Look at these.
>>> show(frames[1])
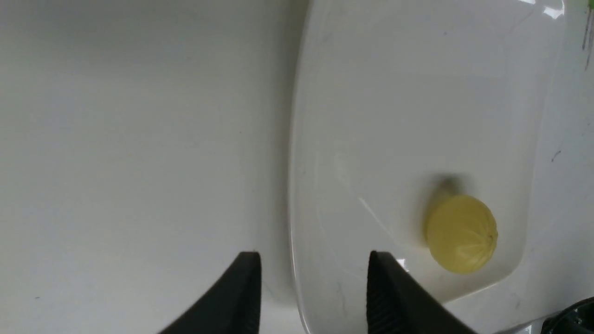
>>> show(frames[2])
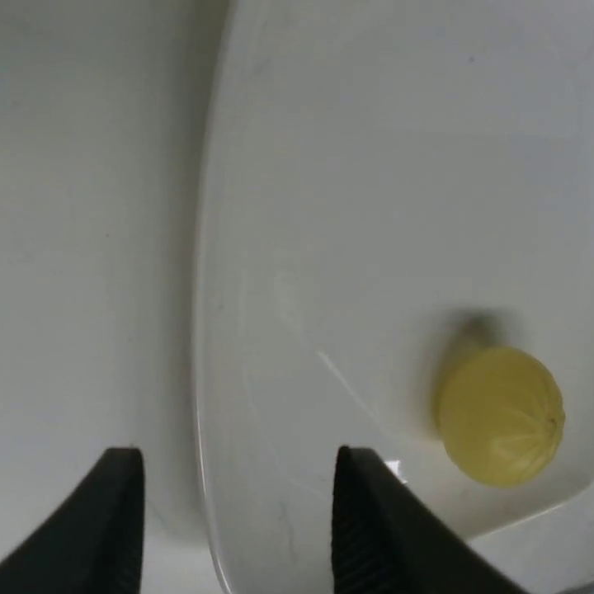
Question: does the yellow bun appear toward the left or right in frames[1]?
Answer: right

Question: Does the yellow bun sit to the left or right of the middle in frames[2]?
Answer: right

